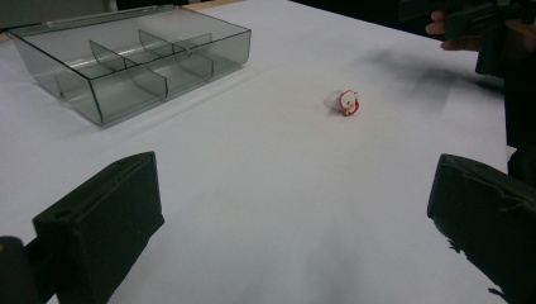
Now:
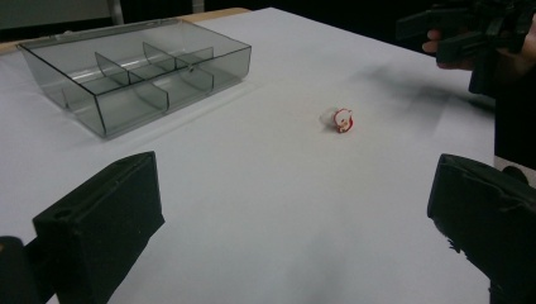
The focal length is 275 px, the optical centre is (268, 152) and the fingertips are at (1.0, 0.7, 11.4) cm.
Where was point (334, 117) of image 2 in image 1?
[339, 100]
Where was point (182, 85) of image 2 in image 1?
[181, 72]
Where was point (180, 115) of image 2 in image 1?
[179, 102]
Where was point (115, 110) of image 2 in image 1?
[112, 98]
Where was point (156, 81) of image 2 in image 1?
[154, 69]
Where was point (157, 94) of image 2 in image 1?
[155, 81]
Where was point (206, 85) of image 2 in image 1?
[206, 71]
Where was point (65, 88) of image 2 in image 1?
[58, 75]
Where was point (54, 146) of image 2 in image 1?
[50, 135]
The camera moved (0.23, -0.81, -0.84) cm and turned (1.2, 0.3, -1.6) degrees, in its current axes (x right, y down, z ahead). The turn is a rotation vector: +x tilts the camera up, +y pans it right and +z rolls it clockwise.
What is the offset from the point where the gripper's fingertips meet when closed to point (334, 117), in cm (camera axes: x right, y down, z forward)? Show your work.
Match in image 1: (339, 100)
Lens distortion: small
Without the rotation = (339, 100) rotated by (-1.2, -0.3, 1.6) degrees = (339, 108)
Shift in y = 108 - 117 = -9 px, too small to triangulate
Estimated depth ~ 28.2 cm
Right of the camera = (x - centre x) * depth / focal length = (334 - 268) * 28.2 / 275 = 6.8 cm
Down from the camera = (y - centre y) * depth / focal length = (117 - 152) * 28.2 / 275 = -3.6 cm
From the fingertips = (right, down, depth) - fingertips = (6.8, -3.6, 28.2) - (1.0, 0.7, 11.4) = (5.8, -4.3, 16.8) cm
Between the fingers? no
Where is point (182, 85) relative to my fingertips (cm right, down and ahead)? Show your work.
Match in image 1: (181, 72)
Lens distortion: small
Without the rotation = (181, 72) rotated by (-1.2, -0.3, 1.6) degrees = (182, 76)
Shift in y = 76 - 85 = -9 px, too small to triangulate
Estimated depth ~ 26.3 cm
Right of the camera = (x - centre x) * depth / focal length = (182 - 268) * 26.3 / 275 = -8.2 cm
Down from the camera = (y - centre y) * depth / focal length = (85 - 152) * 26.3 / 275 = -6.4 cm
From the fingertips = (right, down, depth) - fingertips = (-8.2, -6.4, 26.3) - (1.0, 0.7, 11.4) = (-9.2, -7.1, 14.9) cm
Between the fingers? no
